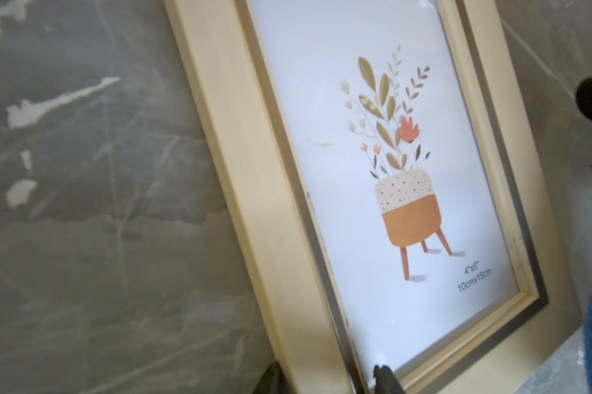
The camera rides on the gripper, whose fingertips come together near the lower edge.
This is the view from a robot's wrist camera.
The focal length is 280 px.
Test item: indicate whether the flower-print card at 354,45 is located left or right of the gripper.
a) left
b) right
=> b)
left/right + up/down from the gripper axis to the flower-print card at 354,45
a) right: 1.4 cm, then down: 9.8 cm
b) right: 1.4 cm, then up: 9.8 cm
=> b)
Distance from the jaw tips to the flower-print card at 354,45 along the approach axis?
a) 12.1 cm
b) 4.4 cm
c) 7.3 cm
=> c)
